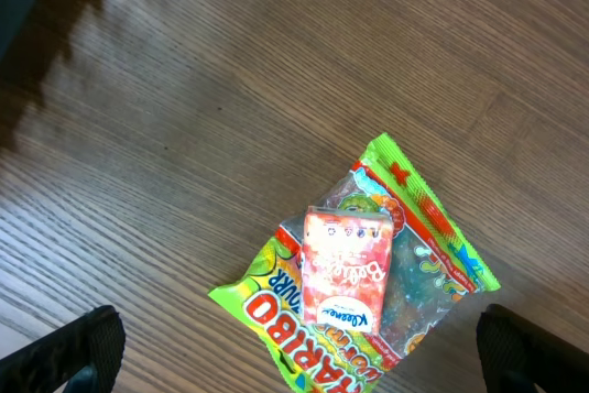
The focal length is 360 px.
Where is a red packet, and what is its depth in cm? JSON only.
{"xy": [347, 247], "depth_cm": 21.0}
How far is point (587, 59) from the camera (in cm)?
26.0
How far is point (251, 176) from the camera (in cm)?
25.4
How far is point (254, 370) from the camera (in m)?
0.278
